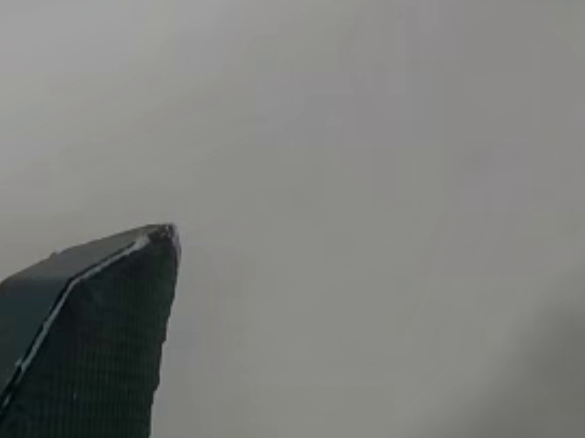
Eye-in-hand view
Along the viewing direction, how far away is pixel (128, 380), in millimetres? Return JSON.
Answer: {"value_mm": 88}
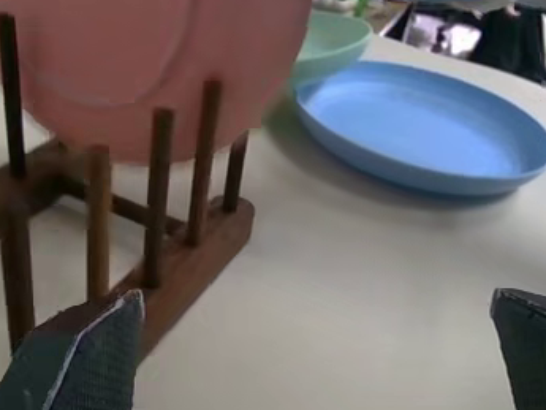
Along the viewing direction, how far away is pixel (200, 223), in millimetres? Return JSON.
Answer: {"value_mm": 286}
